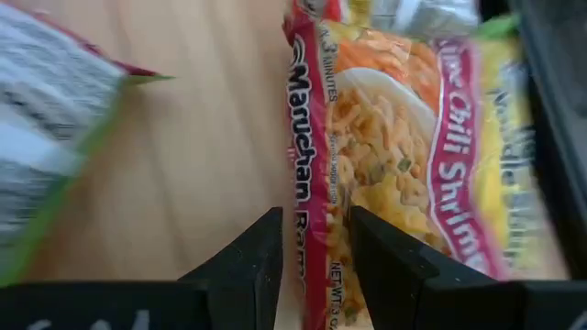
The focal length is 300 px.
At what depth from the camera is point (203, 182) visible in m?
0.119

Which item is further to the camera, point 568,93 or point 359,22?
point 568,93

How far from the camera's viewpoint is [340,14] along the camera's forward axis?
132mm

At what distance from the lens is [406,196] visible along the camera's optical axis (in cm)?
11.4

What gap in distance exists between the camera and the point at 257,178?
0.128 metres

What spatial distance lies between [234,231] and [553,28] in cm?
25.5

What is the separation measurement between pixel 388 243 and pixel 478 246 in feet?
0.261

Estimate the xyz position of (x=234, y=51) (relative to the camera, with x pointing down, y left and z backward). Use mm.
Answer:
(-51, 25, -131)

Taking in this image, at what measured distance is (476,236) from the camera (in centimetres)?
12.9

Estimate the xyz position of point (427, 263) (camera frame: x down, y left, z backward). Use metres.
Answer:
(0.021, -0.029, -0.064)

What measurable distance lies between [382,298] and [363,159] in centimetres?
5.0

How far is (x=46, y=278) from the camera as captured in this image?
9.8 cm

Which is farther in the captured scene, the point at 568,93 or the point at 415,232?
the point at 568,93

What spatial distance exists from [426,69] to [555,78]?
14.2 centimetres

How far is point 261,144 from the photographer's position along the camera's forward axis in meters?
0.131

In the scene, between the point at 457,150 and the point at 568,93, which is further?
the point at 568,93

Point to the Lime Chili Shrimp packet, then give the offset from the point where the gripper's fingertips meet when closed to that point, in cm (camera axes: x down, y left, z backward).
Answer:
[403, 137], offset (-3.0, -3.3, -0.7)

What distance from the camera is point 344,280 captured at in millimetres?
102
